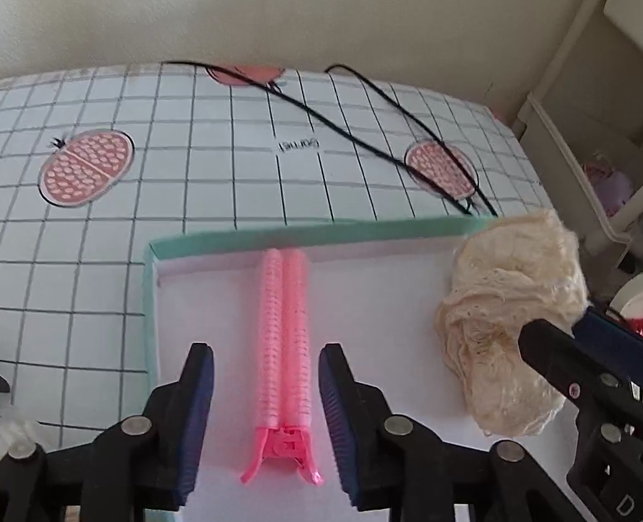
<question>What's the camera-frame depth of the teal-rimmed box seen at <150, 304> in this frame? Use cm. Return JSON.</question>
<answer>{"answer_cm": 15.3}</answer>
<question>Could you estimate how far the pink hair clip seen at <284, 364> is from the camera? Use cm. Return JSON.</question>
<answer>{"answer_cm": 15.4}</answer>
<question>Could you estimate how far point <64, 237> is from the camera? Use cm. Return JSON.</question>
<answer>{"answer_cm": 18.1}</answer>
